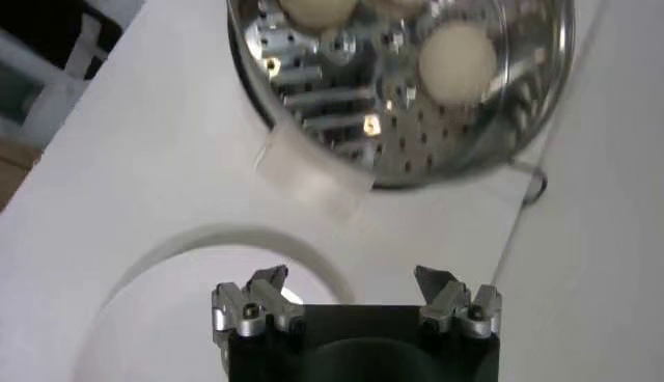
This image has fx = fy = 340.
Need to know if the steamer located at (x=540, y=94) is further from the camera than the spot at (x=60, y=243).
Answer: no
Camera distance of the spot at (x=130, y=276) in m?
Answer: 0.396 m
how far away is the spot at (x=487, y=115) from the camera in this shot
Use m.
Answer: 0.348 m
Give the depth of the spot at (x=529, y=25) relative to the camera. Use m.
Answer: 0.318 m
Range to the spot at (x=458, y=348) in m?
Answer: 0.140 m
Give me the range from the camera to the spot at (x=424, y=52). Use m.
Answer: 0.322 m
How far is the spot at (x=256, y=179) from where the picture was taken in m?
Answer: 0.436 m
